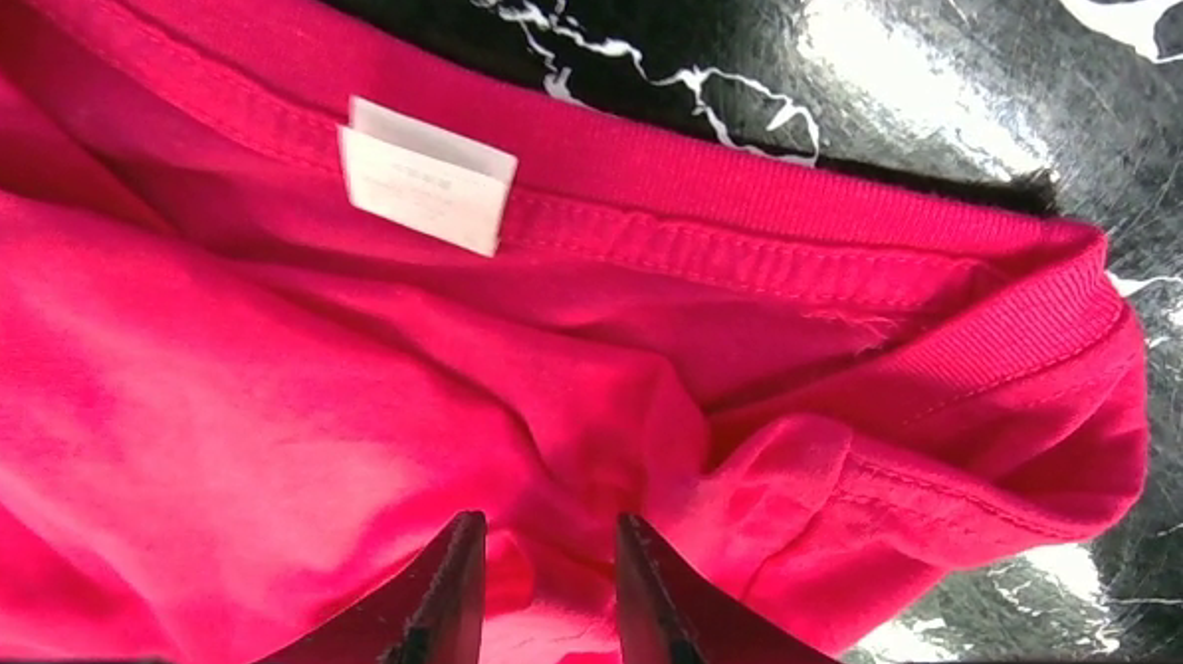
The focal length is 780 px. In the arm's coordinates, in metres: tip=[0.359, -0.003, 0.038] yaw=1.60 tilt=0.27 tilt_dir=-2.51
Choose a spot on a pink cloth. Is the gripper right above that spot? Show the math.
Pink cloth: pixel (213, 389)
Where the gripper would land: (563, 468)
Offset right in the picture ≈ -0.067 m
Offset up in the picture ≈ 0.021 m
Picture right, in the arm's axes = (cos(yaw), sin(yaw)) = (cos(1.60), sin(1.60)) = (-0.029, 1.000)
Picture up, in the arm's axes = (-sin(yaw), cos(yaw)) = (-1.000, -0.029)
Move = offset right × picture right + offset up × picture up = -0.067 × (-0.029, 1.000) + 0.021 × (-1.000, -0.029) = (-0.019, -0.068) m
New position = tip + move = (0.359, -0.003) + (-0.019, -0.068) = (0.340, -0.071) m
Length of the move = √((-0.019)² + (-0.068)²) = 0.071 m
Lined up (within 0.02 m)? 0.071 ≥ 0.02, so no
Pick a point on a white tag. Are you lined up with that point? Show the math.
White tag: pixel (423, 177)
Where the gripper would land: (563, 468)
Offset right in the picture ≈ -0.019 m
Offset up in the picture ≈ 0.065 m
Picture right, in the arm's axes = (cos(yaw), sin(yaw)) = (cos(1.60), sin(1.60)) = (-0.029, 1.000)
Picture up, in the arm's axes = (-sin(yaw), cos(yaw)) = (-1.000, -0.029)
Move = offset right × picture right + offset up × picture up = -0.019 × (-0.029, 1.000) + 0.065 × (-1.000, -0.029) = (-0.064, -0.021) m
New position = tip + move = (0.359, -0.003) + (-0.064, -0.021) = (0.295, -0.024) m
Length of the move = √((-0.064)² + (-0.021)²) = 0.067 m
Lined up (within 0.02 m)? 0.067 ≥ 0.02, so no
